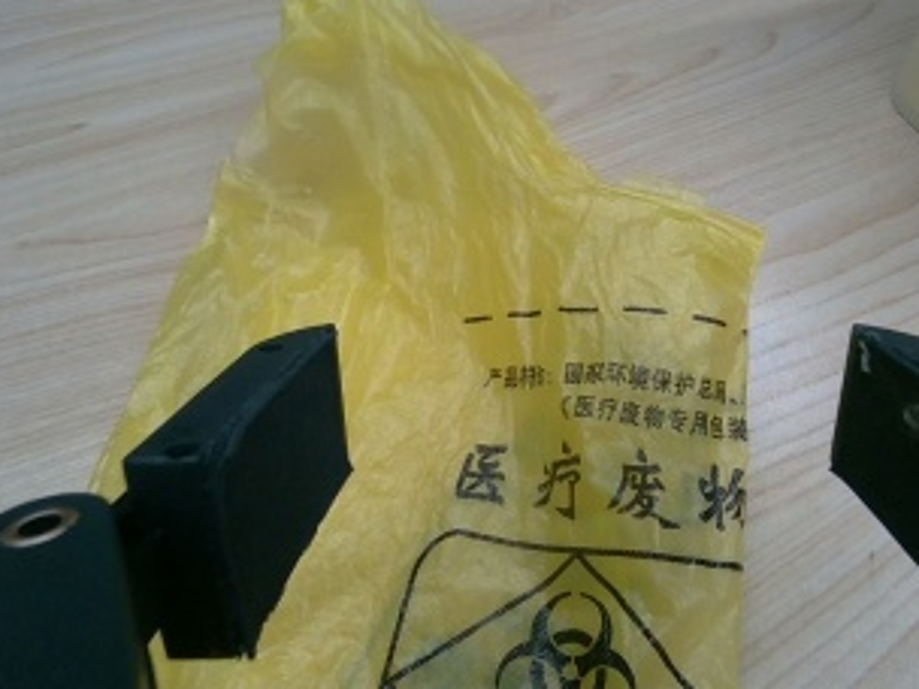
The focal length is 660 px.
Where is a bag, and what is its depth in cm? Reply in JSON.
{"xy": [491, 267], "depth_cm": 17.6}
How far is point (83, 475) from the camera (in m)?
0.16
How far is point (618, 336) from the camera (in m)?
0.15
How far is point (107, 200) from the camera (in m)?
0.22
